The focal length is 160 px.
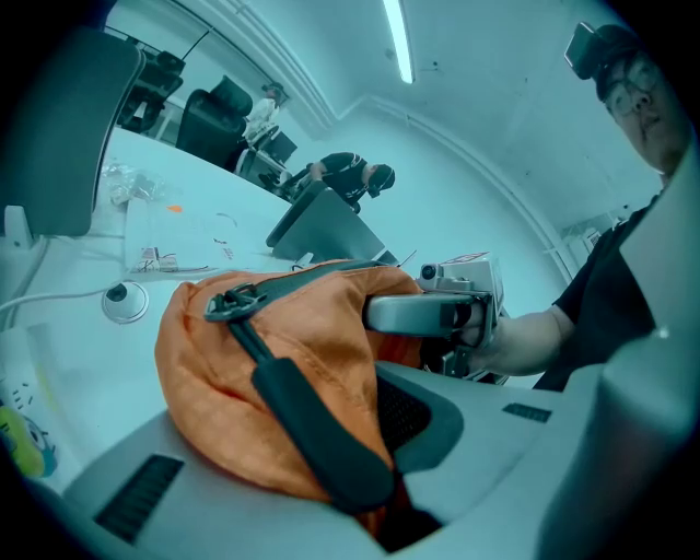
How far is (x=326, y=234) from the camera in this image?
0.51 meters

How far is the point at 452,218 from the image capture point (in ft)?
6.66

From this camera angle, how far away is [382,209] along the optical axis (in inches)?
90.22

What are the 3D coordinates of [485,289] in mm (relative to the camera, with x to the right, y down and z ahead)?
(139, 10, 143)

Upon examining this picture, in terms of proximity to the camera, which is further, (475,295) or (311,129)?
(311,129)

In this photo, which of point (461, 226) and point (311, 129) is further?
point (311, 129)

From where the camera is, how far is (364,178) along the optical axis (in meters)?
1.09

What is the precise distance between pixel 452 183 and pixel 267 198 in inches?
96.91

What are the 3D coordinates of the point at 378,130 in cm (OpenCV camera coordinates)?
(47.2, -248.7, 217.5)

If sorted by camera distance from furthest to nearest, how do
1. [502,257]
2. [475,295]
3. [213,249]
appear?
[502,257] → [213,249] → [475,295]

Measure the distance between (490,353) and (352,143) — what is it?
3.23 metres

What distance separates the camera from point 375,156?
2.24 m

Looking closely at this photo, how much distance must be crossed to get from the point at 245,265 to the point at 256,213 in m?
0.33

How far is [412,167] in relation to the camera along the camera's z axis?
211.0cm

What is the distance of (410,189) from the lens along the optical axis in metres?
2.15

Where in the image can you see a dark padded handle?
(312,421)

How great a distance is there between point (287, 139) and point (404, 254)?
2764mm

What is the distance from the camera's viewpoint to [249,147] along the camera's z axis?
4.626 ft
